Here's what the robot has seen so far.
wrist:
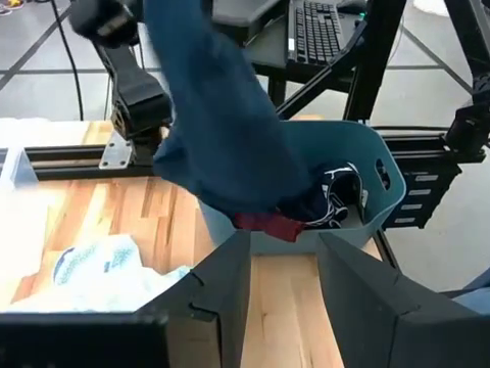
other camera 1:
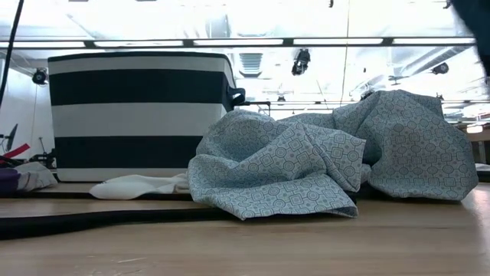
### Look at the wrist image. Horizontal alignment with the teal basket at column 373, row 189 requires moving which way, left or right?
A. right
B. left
A

